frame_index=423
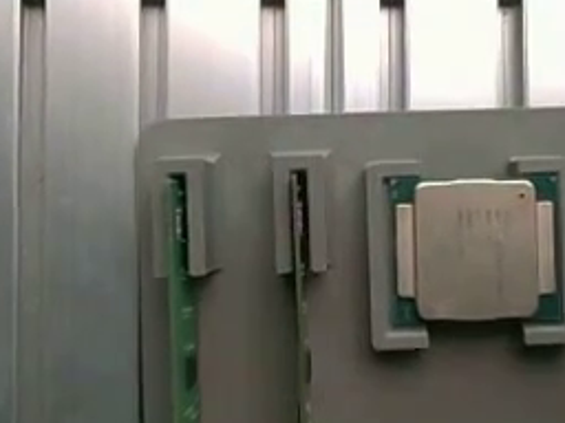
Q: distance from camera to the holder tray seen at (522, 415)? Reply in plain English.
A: The holder tray seen at (522, 415) lies at roughly 27.8 centimetres from the camera.
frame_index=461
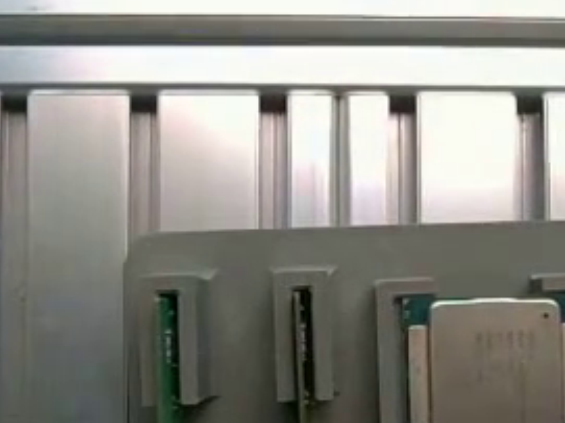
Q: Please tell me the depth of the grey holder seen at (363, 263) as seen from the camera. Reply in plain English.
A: In this image, the depth of the grey holder seen at (363, 263) is roughly 24.4 centimetres.
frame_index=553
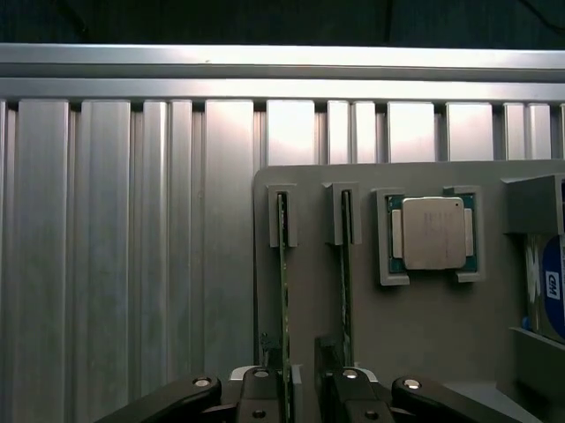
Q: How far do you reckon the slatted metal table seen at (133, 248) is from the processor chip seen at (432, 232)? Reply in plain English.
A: The segment joining the slatted metal table seen at (133, 248) and the processor chip seen at (432, 232) has a length of 18.4 centimetres.
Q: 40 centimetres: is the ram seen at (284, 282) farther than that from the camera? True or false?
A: False.
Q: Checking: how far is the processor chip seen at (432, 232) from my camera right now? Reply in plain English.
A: The picture puts the processor chip seen at (432, 232) at a depth of 20.4 centimetres.
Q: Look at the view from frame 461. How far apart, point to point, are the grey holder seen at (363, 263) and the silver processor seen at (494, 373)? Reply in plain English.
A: Taking depth into account, the grey holder seen at (363, 263) and the silver processor seen at (494, 373) are 5.0 centimetres apart.
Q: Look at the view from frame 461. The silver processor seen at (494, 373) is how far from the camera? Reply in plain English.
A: The silver processor seen at (494, 373) appears at a camera distance of 22.3 centimetres.
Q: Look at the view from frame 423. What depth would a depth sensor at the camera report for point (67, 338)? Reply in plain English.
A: Looking through the camera, point (67, 338) is about 29.0 centimetres away.
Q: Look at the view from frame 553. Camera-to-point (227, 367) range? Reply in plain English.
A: The camera is separated from point (227, 367) by 21.7 centimetres.
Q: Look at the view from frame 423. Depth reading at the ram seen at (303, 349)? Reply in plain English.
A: Relative to the camera, the ram seen at (303, 349) sits at a depth of 27.0 centimetres.
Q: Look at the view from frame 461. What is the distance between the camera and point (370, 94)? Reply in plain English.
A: The distance from the camera to point (370, 94) is 26.0 centimetres.
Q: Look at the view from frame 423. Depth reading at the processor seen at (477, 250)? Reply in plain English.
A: Along the camera's viewing axis, the processor seen at (477, 250) is 26.5 centimetres out.
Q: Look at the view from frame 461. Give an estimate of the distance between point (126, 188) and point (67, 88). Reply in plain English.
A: The direct distance between point (126, 188) and point (67, 88) works out to 3.7 centimetres.
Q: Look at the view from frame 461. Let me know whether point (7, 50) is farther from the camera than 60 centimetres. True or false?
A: False.
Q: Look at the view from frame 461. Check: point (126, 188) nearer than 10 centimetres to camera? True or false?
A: False.
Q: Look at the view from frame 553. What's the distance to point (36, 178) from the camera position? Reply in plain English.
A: The range from the camera to point (36, 178) is 22.0 centimetres.
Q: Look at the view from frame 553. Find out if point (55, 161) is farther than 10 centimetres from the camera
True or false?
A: True.
